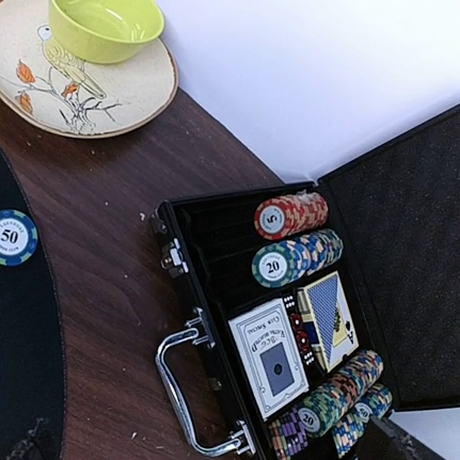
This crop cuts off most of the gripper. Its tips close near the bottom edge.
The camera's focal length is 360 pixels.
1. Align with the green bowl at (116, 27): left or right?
left
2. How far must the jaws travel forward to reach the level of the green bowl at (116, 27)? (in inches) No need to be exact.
12 in
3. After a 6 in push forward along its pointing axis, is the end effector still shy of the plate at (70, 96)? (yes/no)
yes
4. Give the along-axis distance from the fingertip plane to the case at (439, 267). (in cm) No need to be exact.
22 cm
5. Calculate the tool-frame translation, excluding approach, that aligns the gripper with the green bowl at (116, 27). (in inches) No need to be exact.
left 4 in / up 7 in
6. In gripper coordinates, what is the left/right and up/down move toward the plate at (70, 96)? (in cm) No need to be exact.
left 12 cm / up 10 cm
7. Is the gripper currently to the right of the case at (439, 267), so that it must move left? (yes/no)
no
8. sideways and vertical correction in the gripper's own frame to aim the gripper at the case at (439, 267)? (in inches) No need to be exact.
right 9 in / down 2 in
